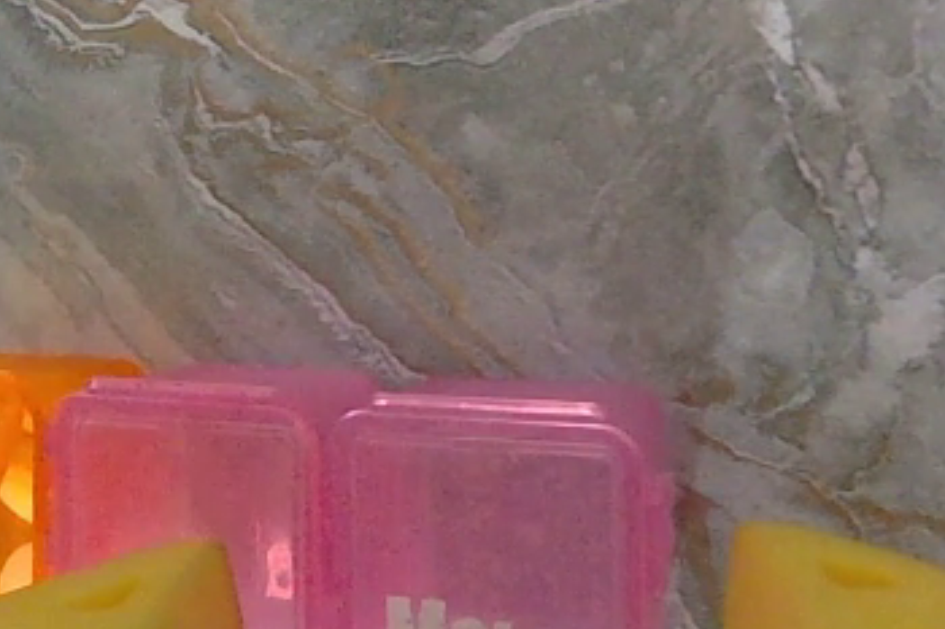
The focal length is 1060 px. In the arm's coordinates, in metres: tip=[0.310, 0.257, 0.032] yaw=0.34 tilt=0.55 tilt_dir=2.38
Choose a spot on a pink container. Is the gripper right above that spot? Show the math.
Pink container: pixel (449, 546)
Spot straight below the gripper: (479, 581)
Gap right in the picture ~ -0.001 m
Gap up in the picture ~ 0.005 m
Picture right, in the arm's axes = (cos(yaw), sin(yaw)) = (cos(0.34), sin(0.34)) = (0.943, 0.333)
Picture up, in the arm's axes = (-sin(yaw), cos(yaw)) = (-0.333, 0.943)
Move = gap right * picture right + gap up * picture up = -0.001 * (0.943, 0.333) + 0.005 * (-0.333, 0.943) = (-0.003, 0.004) m
Target = tip + move = (0.310, 0.257) + (-0.003, 0.004) = (0.307, 0.261) m
Length of the move = sqrt((-0.003)**2 + 0.004**2) = 0.005 m
Lined up (within 0.02 m)? 0.005 < 0.02, so yes
